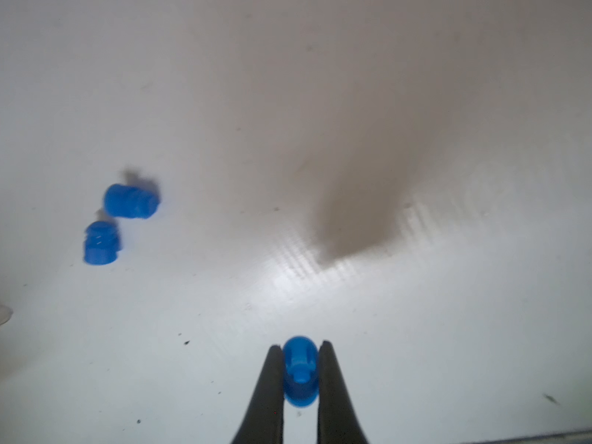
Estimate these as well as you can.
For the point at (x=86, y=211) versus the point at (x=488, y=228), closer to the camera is the point at (x=488, y=228).
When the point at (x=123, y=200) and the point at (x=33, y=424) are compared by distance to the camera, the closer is the point at (x=123, y=200).
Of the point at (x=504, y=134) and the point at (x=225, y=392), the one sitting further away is the point at (x=225, y=392).
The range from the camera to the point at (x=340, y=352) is 15.0 cm.
